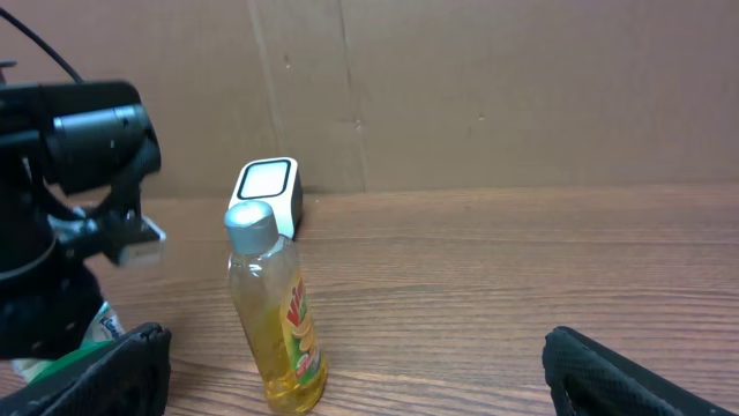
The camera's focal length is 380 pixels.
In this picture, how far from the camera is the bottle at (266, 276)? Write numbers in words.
twenty-four centimetres
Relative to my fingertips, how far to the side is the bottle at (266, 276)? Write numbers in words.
left by seven centimetres
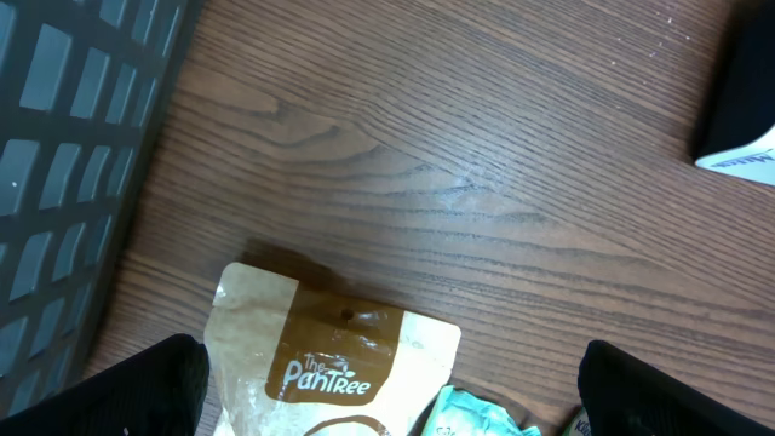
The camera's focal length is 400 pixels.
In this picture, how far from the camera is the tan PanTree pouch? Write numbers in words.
twenty-three centimetres
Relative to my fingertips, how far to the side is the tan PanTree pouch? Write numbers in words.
left by three centimetres
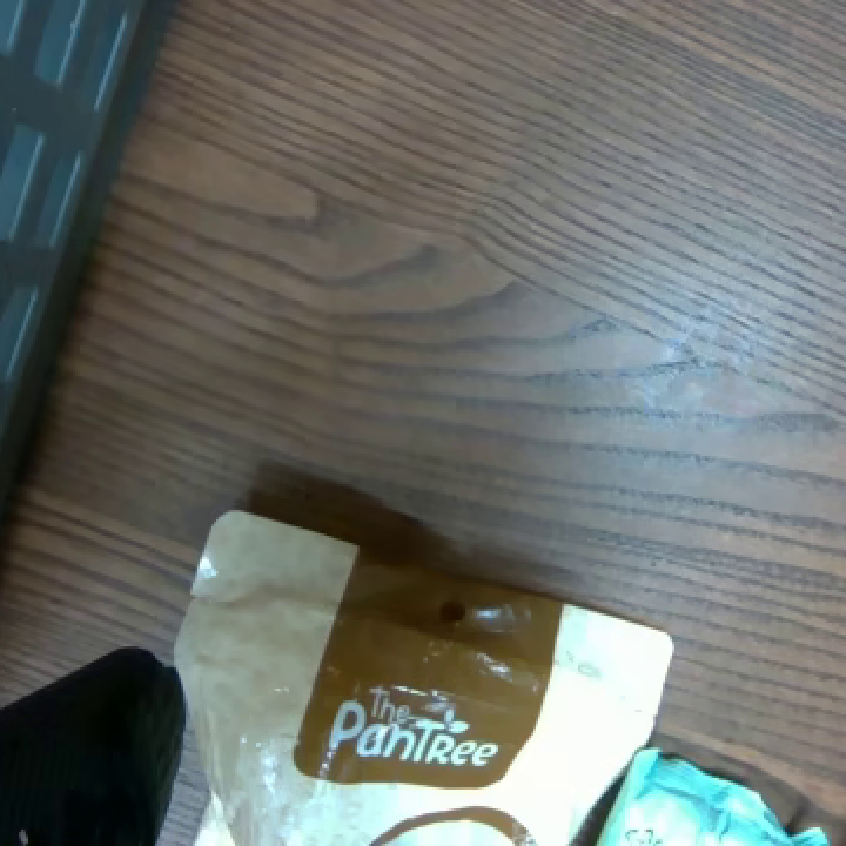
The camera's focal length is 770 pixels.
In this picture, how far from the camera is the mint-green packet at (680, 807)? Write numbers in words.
twenty-five centimetres
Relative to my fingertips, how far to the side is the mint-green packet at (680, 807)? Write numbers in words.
right by five centimetres
